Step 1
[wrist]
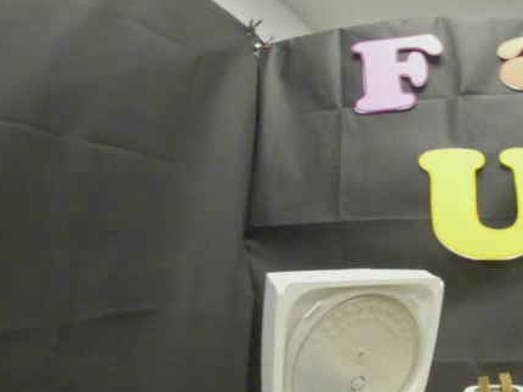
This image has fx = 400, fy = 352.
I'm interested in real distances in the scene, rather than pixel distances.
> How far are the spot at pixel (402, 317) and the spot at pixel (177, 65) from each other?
98.7 cm
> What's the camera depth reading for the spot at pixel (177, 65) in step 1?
108.0 cm
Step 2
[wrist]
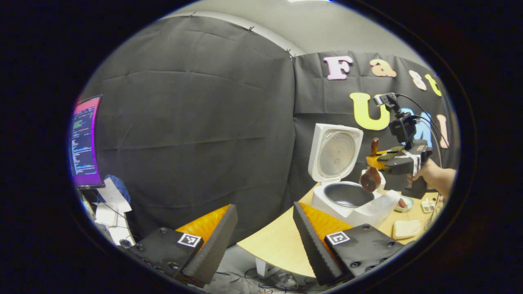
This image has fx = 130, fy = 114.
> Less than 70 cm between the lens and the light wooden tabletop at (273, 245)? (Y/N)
Y
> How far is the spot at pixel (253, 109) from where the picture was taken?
84.8 cm
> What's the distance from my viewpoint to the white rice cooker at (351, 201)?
45.9 cm
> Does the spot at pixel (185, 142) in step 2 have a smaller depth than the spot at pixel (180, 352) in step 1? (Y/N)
Y
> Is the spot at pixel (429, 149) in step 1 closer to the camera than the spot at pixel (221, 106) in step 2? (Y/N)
N
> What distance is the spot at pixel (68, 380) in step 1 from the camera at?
62.2 cm
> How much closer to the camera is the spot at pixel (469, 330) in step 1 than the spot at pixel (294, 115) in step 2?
38.7 cm
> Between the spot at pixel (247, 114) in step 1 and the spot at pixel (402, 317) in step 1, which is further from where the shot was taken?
The spot at pixel (247, 114) in step 1
